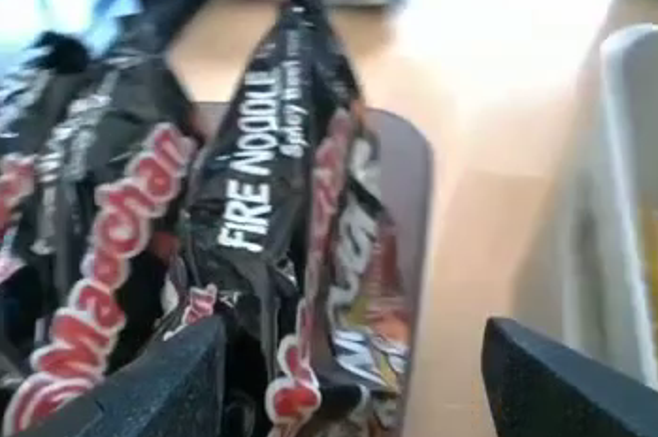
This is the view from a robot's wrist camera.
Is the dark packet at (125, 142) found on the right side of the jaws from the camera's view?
no
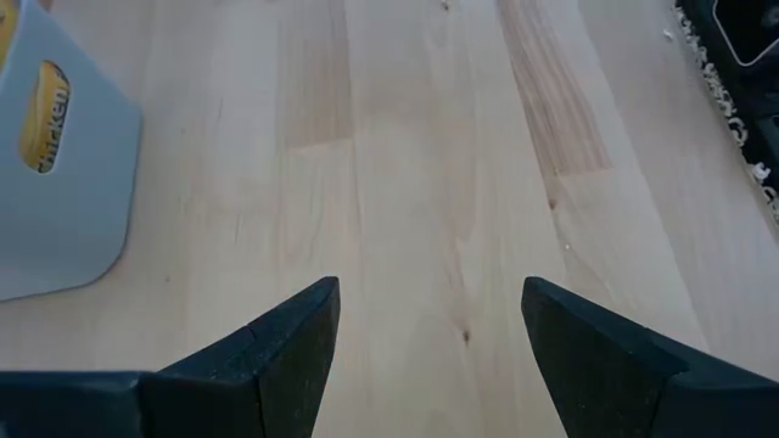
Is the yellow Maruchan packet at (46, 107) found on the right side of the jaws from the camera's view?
no
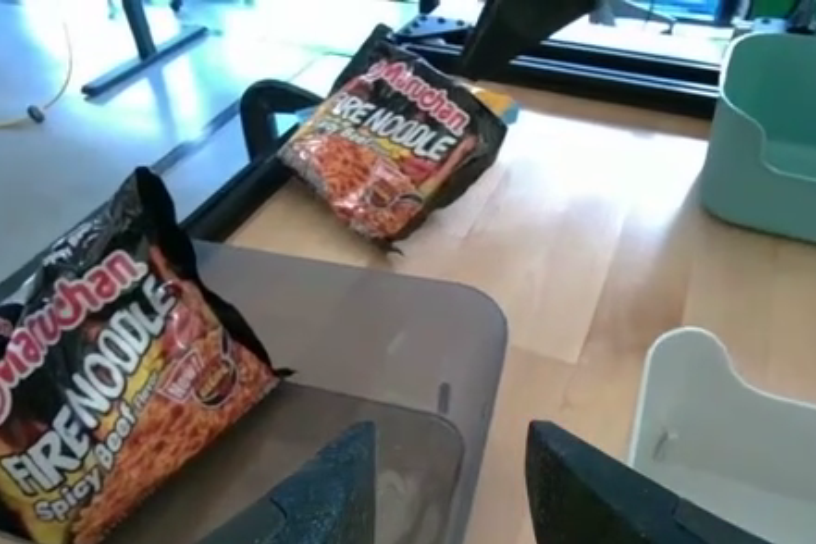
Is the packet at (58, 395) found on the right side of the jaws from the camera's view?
no
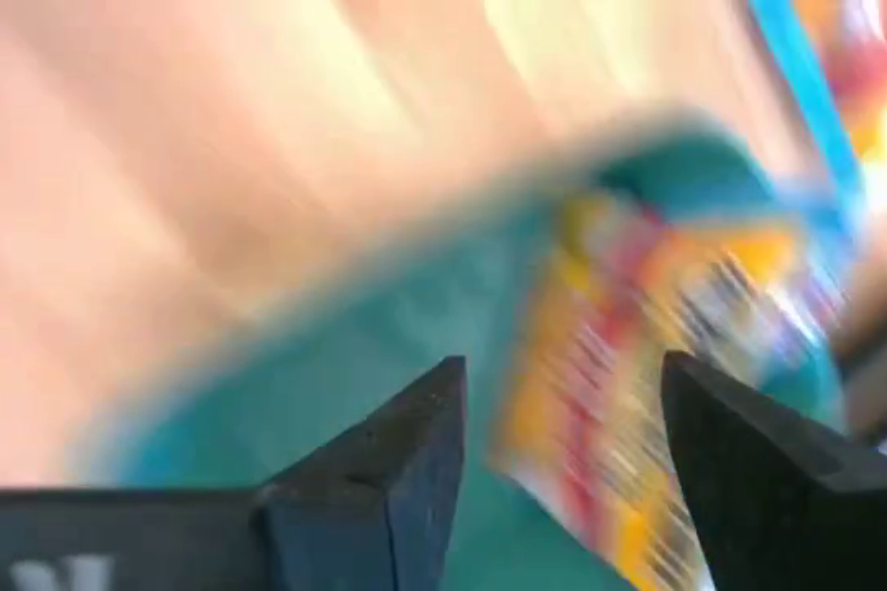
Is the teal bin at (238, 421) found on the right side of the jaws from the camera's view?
no
